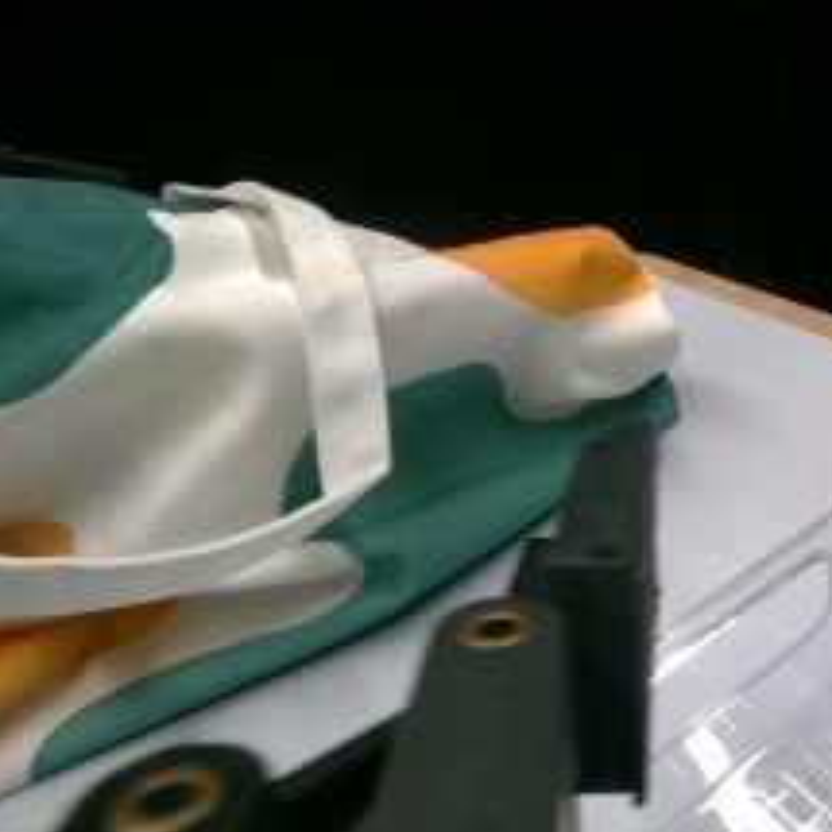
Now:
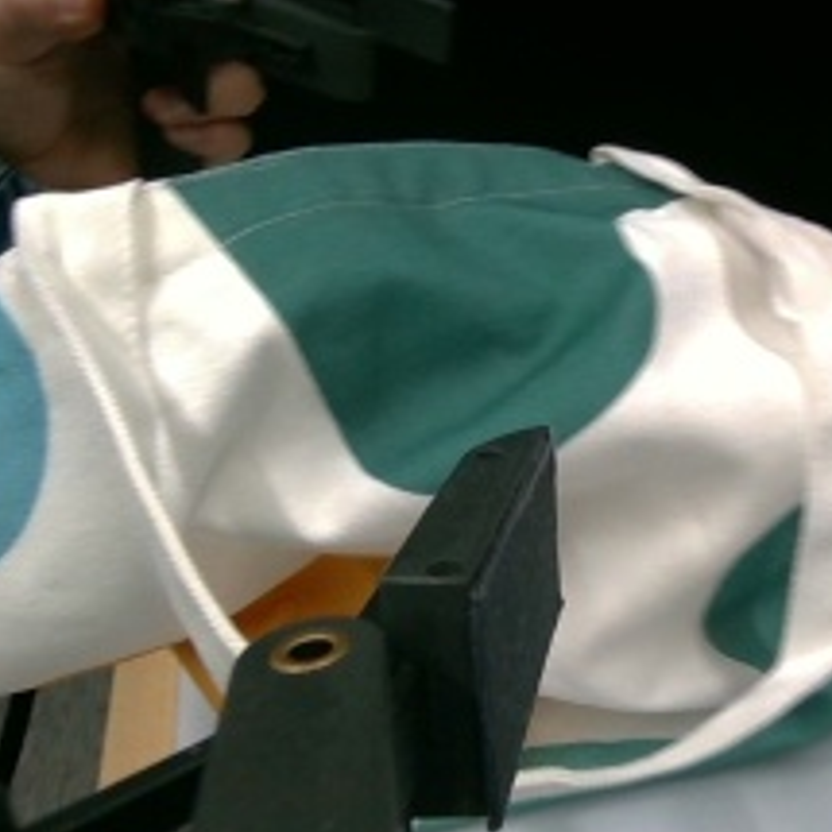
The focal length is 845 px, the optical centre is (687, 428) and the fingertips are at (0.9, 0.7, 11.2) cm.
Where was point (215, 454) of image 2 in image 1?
out of view
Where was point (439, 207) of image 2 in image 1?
out of view
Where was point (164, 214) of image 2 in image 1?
out of view
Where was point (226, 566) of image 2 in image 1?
out of view
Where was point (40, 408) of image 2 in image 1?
out of view
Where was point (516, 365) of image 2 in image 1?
[54, 316]
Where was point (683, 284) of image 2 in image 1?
[201, 242]
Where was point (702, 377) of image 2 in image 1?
[209, 293]
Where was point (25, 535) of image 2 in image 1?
out of view
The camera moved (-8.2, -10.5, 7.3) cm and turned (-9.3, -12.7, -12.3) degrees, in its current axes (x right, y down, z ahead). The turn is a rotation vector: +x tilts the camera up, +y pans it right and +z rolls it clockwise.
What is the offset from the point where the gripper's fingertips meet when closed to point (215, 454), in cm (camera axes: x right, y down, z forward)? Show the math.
Same point in image 1: out of view, so can't triangulate
Depth ≈ 20.1 cm
Right of the camera = (x − centre x) × depth ÷ focal length = (215 − 687) × 20.1 ÷ 845 = -11.2 cm
Down from the camera = (y − centre y) × depth ÷ focal length = (454 − 428) × 20.1 ÷ 845 = 0.6 cm
From the fingertips = (right, down, depth) − fingertips = (-11.2, 0.6, 20.1) − (0.9, 0.7, 11.2) = (-12.1, -0.1, 8.9) cm
Between the fingers? no
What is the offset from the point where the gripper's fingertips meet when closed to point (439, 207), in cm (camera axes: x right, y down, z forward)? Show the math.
Same point in image 1: out of view, so can't triangulate
Depth ≈ 24.2 cm
Right of the camera = (x − centre x) × depth ÷ focal length = (439 − 687) × 24.2 ÷ 845 = -7.1 cm
Down from the camera = (y − centre y) × depth ÷ focal length = (207 − 428) × 24.2 ÷ 845 = -6.3 cm
From the fingertips = (right, down, depth) − fingertips = (-7.1, -6.3, 24.2) − (0.9, 0.7, 11.2) = (-8.0, -7.0, 13.0) cm
Between the fingers? no
